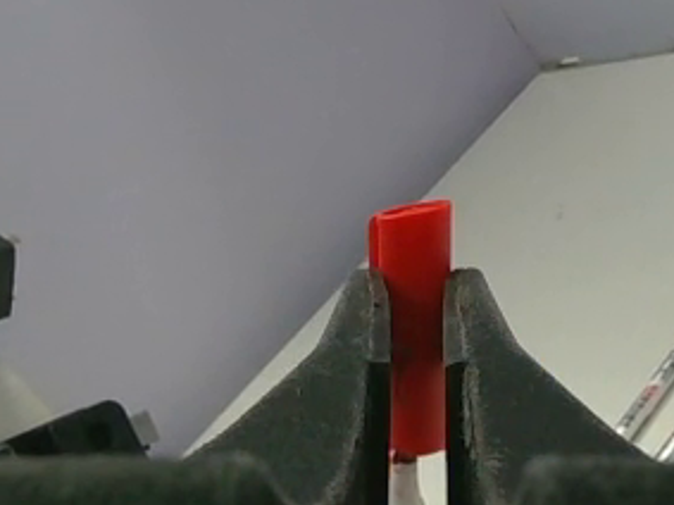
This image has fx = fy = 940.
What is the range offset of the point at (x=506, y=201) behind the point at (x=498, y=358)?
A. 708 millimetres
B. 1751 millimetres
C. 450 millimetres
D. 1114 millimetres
A
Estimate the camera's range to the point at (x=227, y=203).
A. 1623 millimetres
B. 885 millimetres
B
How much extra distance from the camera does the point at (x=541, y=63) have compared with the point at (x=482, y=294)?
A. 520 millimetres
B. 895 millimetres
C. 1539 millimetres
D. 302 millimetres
B
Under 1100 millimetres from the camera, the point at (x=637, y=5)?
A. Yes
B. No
A
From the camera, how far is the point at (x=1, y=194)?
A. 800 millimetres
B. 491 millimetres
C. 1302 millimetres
A
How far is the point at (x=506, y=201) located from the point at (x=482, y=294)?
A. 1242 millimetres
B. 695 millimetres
B
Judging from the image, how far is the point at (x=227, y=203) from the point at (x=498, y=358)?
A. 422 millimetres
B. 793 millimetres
B
